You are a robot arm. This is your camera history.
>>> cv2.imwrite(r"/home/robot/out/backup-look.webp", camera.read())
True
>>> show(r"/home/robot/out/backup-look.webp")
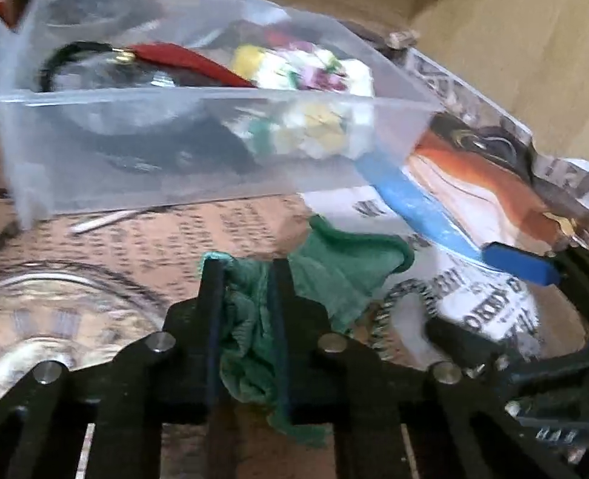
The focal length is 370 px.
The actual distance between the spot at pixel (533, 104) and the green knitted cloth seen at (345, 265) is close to 36.5 cm.
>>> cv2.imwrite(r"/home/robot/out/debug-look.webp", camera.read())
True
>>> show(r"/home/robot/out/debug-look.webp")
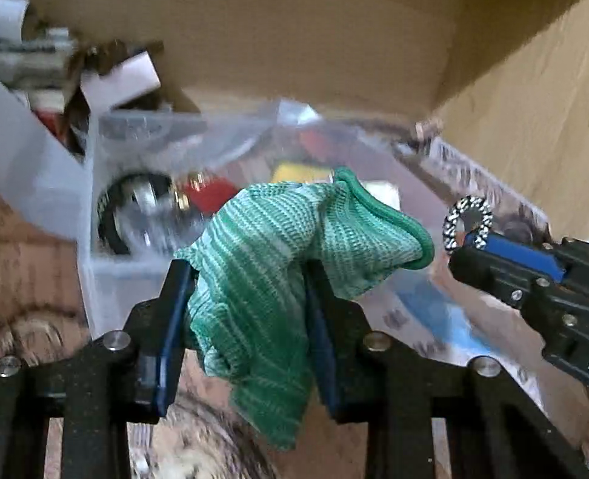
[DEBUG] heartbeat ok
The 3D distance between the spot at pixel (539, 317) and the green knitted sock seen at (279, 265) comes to 11.2 cm.
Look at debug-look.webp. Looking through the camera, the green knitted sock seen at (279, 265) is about 10.5 cm away.
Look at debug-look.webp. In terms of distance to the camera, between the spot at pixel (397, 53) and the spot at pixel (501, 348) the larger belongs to the spot at pixel (397, 53).
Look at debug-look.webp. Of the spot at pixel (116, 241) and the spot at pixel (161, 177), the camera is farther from the spot at pixel (161, 177).
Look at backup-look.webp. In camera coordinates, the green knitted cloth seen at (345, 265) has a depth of 16.1 cm.
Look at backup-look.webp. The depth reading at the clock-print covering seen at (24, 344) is 11.9 cm.
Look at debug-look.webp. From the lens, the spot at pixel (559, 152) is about 36.5 cm away.
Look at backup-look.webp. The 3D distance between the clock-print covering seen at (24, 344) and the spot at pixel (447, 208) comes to 28.3 cm.
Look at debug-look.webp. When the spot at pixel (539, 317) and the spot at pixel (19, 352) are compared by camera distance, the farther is the spot at pixel (19, 352).
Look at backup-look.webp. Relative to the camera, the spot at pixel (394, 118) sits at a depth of 21.6 cm.
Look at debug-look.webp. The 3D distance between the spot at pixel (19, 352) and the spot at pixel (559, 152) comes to 54.9 cm.
